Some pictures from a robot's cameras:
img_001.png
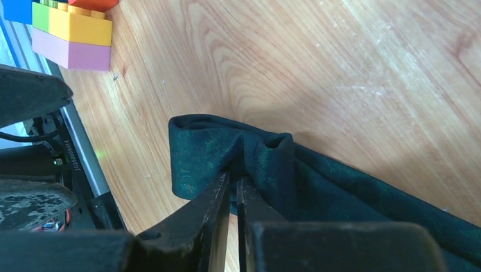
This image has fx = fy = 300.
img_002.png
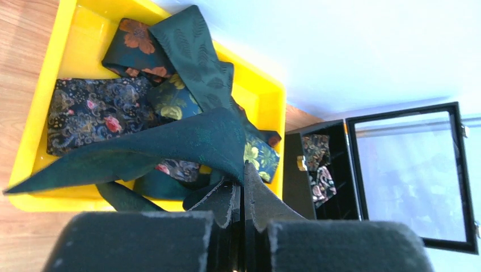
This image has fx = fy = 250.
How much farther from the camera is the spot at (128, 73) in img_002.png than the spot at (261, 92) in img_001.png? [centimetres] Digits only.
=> 16.0
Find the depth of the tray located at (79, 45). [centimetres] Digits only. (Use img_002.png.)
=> 28.8
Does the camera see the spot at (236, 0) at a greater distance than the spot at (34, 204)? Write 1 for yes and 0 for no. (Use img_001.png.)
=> 1
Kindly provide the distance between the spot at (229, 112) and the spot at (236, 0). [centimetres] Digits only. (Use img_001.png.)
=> 6.0
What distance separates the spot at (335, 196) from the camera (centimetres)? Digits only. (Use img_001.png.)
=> 12.5
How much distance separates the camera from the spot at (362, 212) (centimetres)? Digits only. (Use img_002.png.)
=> 68.9
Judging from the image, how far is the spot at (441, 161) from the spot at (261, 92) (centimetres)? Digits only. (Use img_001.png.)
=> 8.6
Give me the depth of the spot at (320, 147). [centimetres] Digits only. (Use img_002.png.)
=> 52.2
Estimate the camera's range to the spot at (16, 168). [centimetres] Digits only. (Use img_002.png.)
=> 20.1
